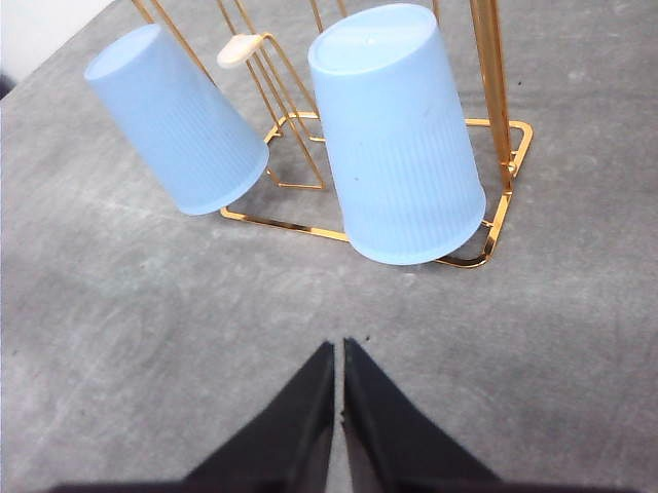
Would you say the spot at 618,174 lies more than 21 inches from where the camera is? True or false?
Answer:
False
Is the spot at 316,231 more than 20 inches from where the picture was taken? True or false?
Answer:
False
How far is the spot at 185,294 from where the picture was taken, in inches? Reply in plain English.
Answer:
Around 13.9 inches.
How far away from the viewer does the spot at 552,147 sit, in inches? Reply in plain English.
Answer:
I'd say 12.5 inches.
